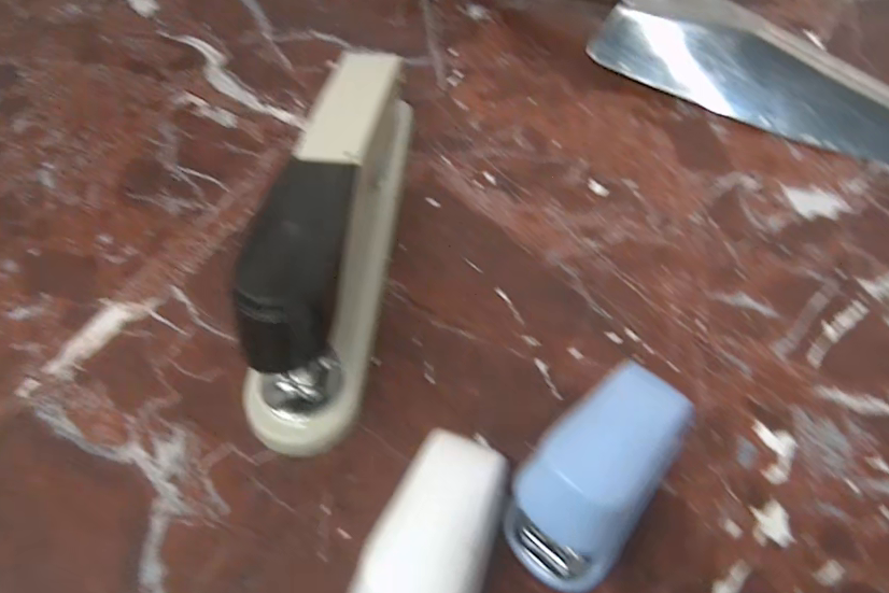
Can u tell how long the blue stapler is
around 0.061 m

